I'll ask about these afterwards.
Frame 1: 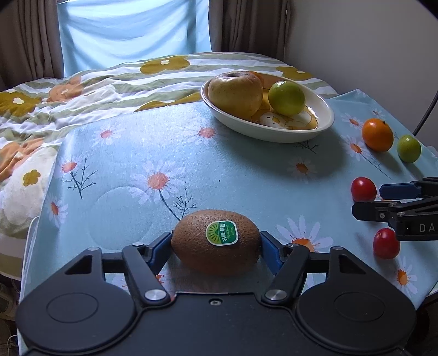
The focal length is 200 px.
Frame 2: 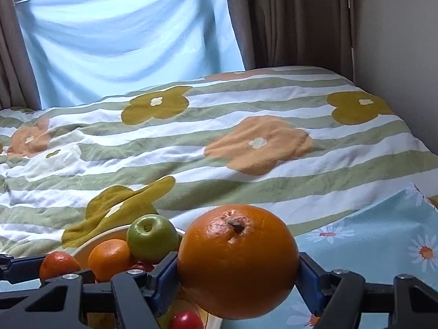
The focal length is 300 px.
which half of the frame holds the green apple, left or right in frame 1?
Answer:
Right
